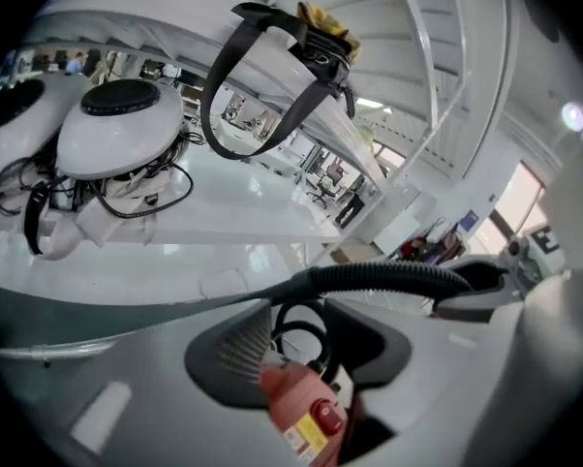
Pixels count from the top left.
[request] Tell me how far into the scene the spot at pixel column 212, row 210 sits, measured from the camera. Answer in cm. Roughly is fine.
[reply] Approximately 38 centimetres.
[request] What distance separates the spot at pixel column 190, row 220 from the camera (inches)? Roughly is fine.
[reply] Approximately 12 inches.
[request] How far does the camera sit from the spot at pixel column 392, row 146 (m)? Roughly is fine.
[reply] Approximately 3.15 metres.
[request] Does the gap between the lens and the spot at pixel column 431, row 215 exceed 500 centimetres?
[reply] No.
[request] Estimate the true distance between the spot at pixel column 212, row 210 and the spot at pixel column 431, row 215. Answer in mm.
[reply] Approximately 3892 millimetres.
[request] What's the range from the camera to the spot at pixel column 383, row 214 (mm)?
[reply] Approximately 3036 millimetres.
